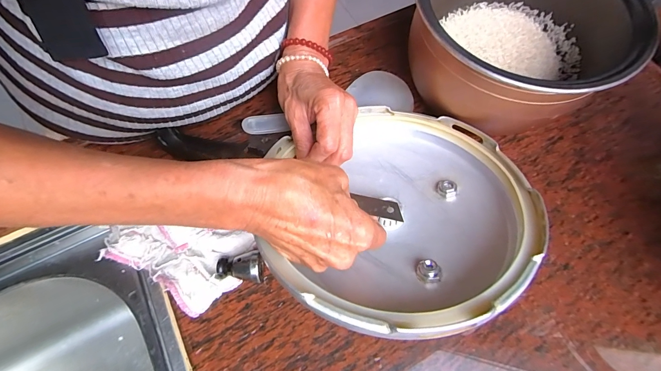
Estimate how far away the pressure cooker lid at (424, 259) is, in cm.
26.3
